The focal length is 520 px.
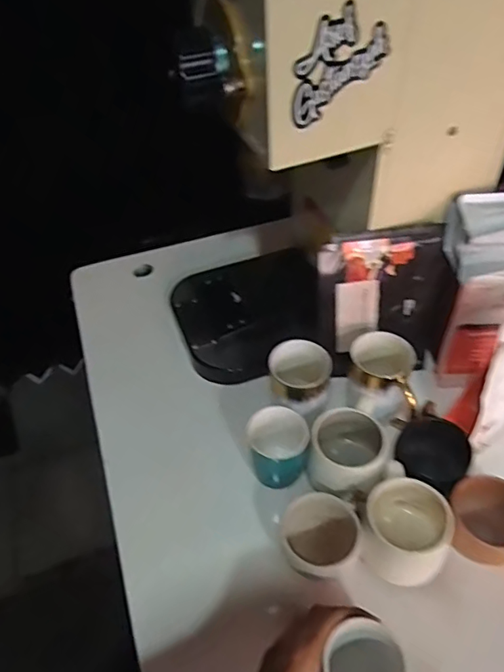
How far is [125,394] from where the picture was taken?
2.239 ft

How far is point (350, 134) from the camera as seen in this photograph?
1.640 ft

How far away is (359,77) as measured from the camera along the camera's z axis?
0.463m

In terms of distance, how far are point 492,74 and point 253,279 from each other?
1.246 ft

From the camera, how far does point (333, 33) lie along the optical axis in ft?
1.405

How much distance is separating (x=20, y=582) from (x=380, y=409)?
1.162 metres

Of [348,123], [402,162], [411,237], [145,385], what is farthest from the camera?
[145,385]

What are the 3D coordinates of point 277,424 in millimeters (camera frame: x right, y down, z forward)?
(28, 97, 569)

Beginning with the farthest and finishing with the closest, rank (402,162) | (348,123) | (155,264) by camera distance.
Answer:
(155,264) → (402,162) → (348,123)

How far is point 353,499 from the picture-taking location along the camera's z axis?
525 mm

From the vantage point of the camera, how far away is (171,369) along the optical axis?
691mm

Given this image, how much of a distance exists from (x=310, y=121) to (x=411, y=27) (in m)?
0.112

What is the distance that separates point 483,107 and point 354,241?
0.184 metres

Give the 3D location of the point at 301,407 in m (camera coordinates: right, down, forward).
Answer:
(0.055, 0.080, 0.586)

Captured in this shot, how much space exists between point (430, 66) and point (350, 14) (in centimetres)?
10.5

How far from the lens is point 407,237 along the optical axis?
600 mm

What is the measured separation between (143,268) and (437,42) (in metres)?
0.545

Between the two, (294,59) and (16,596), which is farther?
(16,596)

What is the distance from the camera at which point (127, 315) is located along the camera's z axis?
849 millimetres

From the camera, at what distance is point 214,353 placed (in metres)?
0.694

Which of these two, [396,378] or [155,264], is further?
[155,264]

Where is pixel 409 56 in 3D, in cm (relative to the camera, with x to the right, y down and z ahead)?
(14.0, -24.9, 46.6)
